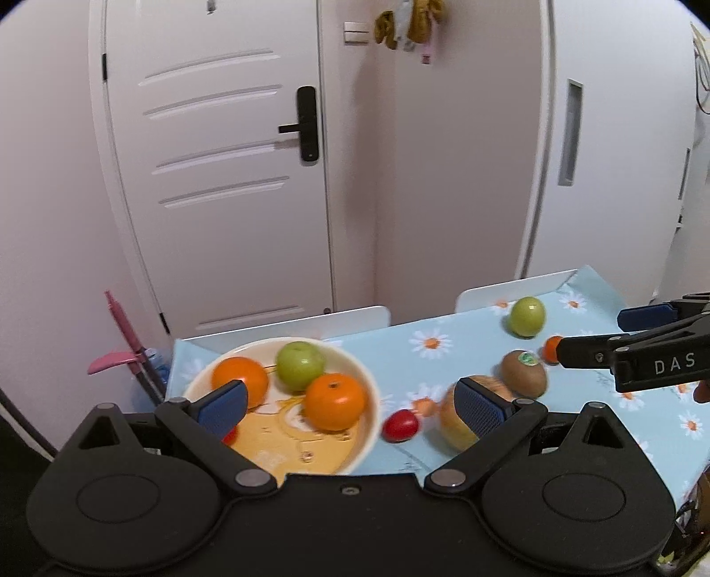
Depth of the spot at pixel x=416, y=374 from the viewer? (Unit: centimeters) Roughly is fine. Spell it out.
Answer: Thirty-seven centimetres.
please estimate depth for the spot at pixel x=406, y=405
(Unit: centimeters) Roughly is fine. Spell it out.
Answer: Thirty-four centimetres.
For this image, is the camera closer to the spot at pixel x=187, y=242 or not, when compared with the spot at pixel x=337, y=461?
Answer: No.
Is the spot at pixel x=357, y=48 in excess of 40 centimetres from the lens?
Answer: Yes.
